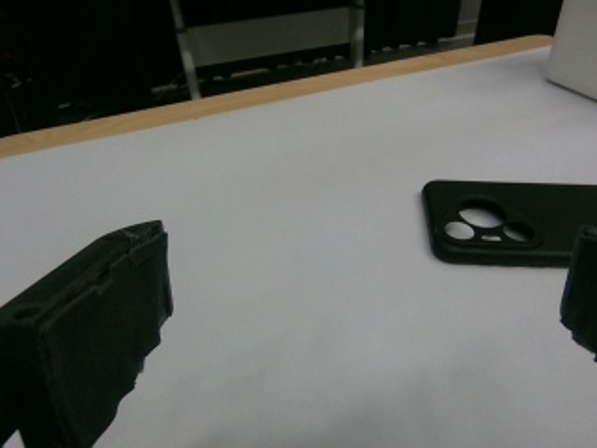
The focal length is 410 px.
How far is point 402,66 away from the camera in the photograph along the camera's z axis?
0.546m

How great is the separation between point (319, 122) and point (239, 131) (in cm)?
7.6

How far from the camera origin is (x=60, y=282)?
0.220ft

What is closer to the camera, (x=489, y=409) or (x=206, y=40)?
(x=489, y=409)

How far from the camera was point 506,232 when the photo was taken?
241 mm

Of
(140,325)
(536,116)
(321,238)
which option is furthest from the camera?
(536,116)

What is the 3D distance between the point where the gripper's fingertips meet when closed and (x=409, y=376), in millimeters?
98

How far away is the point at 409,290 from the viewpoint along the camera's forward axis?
0.721 ft

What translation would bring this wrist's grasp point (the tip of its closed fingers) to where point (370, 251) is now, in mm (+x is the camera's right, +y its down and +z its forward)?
(26, 9, 134)

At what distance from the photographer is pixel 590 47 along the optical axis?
0.378 metres

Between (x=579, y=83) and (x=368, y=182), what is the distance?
11.14 inches

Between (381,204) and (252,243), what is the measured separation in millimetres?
94

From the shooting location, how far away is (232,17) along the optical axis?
160.6 centimetres

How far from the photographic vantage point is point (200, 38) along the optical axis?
1.585 m

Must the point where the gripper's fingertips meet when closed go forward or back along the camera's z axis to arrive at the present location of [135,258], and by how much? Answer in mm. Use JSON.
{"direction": "back", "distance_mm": 34}

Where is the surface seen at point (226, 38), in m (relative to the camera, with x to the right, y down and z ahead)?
(-0.281, -0.734, 1.622)

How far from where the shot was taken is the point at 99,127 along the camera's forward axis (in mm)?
440

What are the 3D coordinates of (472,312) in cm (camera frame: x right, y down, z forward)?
(9.2, 4.6, 20.6)

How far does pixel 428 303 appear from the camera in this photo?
0.696 ft

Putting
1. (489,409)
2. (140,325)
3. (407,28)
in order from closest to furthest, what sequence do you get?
(140,325) → (489,409) → (407,28)

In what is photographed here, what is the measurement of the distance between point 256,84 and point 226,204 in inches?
75.73

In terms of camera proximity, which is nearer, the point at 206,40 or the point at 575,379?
the point at 575,379

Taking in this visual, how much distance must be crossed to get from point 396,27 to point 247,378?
2504 mm

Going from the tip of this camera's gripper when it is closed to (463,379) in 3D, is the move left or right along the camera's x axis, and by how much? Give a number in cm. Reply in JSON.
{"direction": "right", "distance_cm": 5.7}

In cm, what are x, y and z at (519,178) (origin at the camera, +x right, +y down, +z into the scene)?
(16.8, -3.5, 29.6)

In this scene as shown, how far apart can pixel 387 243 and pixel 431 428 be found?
113 mm

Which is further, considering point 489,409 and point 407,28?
point 407,28
